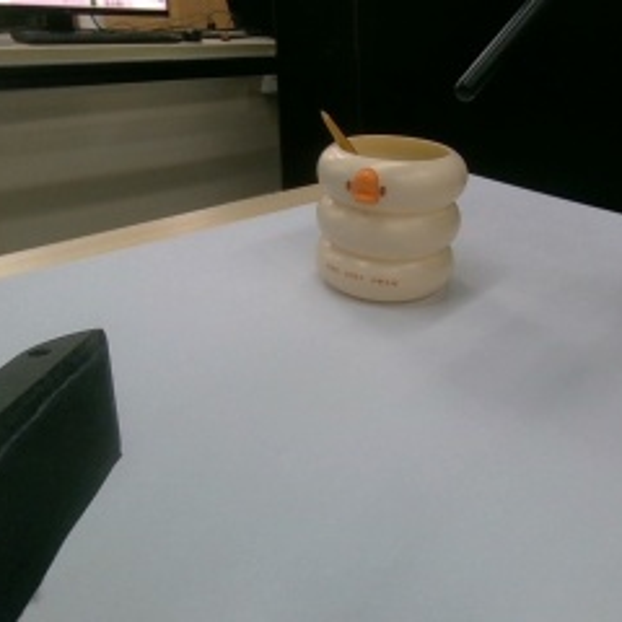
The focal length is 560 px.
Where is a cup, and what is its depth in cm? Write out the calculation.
Pixel: (392, 218)
Edges: (320, 202), (456, 225)
Apparent size = √((456 − 320)² + (225 − 202)²) = 138 px
True size ≈ 9.3 cm
Depth = focal length × true size / apparent size = 560 × 9.3 / 138 = 37.7 cm
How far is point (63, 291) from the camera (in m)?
0.391
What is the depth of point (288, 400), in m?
0.295
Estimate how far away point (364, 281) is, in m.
0.382
